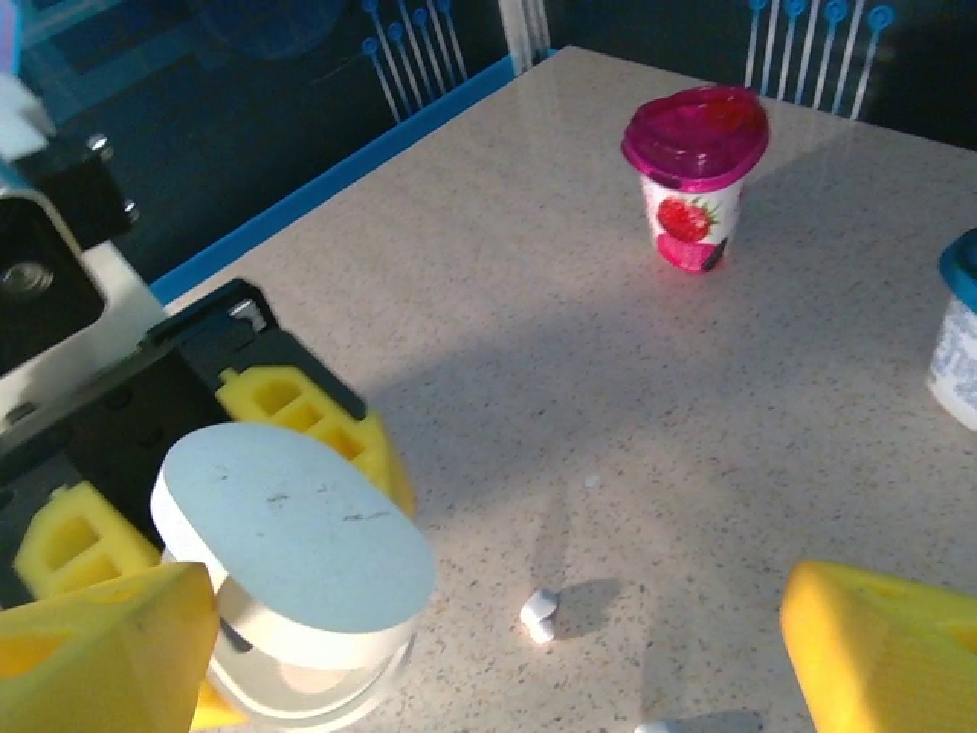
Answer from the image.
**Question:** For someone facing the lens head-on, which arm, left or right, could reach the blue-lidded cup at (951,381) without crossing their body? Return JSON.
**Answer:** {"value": "left"}

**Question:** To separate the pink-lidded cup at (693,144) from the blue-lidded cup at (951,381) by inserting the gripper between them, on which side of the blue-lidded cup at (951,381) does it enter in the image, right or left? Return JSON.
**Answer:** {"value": "left"}

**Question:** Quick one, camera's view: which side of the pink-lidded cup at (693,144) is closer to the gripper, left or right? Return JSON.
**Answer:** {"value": "left"}

